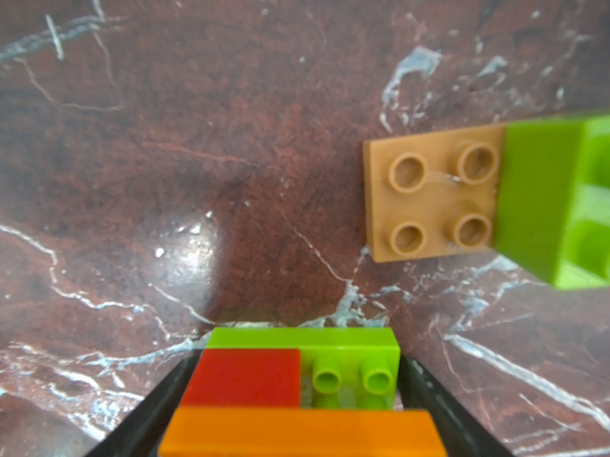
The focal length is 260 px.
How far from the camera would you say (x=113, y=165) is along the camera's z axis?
7.6cm

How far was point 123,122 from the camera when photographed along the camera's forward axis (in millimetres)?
72

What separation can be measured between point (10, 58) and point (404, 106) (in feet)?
0.357

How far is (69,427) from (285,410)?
0.115m

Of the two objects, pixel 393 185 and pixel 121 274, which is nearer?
pixel 393 185

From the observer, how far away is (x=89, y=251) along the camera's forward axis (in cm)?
8.4

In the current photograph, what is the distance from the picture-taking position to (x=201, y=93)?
2.74 inches

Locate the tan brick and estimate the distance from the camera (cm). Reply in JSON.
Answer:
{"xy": [433, 193], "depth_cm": 6.7}

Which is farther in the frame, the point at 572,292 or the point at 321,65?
the point at 572,292

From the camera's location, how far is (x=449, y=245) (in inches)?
2.81

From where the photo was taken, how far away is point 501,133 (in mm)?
63

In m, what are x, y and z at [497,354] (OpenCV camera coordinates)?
(0.070, 0.043, 0.097)

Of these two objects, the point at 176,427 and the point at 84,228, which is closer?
the point at 176,427

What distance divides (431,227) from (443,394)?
0.151 feet

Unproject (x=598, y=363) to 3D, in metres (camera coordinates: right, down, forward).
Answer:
(0.106, 0.045, 0.097)

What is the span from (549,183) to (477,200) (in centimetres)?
1.5

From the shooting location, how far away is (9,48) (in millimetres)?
66

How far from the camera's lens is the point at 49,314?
92 millimetres
